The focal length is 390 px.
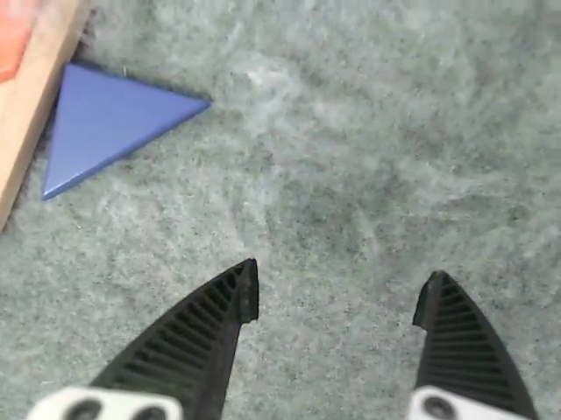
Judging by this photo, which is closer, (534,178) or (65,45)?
(65,45)

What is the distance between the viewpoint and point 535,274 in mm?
161

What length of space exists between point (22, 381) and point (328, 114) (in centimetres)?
16.4

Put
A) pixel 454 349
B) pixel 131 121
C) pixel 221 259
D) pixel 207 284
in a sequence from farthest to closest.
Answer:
pixel 221 259 → pixel 131 121 → pixel 207 284 → pixel 454 349

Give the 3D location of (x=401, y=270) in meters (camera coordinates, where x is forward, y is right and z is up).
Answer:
(0.158, 0.045, -0.024)

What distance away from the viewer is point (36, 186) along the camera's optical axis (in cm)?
14.6

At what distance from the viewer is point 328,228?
0.503 ft

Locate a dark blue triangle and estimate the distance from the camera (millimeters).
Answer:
(106, 122), 134 millimeters

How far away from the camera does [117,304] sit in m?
0.157

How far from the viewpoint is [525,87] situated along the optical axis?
0.144 meters

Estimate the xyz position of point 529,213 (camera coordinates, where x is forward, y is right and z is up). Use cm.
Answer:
(15.5, 9.4, -0.1)

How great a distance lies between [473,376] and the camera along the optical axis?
3.27 inches

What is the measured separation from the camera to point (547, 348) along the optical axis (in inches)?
6.61

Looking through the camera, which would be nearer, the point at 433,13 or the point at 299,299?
the point at 433,13

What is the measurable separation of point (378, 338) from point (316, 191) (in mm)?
67

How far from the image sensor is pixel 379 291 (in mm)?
159

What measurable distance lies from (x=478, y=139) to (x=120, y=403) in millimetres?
141

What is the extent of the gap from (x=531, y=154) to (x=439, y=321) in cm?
8.7
